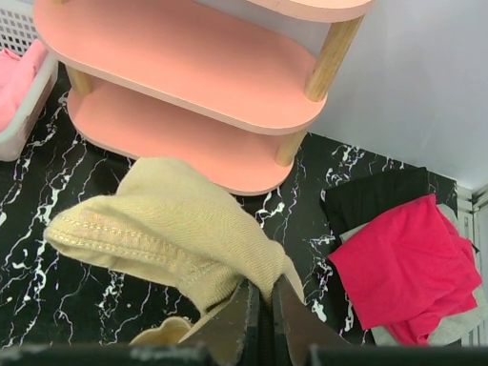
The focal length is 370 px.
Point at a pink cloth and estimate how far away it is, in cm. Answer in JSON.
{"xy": [410, 275], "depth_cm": 57.0}
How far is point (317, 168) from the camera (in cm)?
70.9
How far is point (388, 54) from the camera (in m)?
0.563
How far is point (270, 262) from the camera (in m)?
0.134
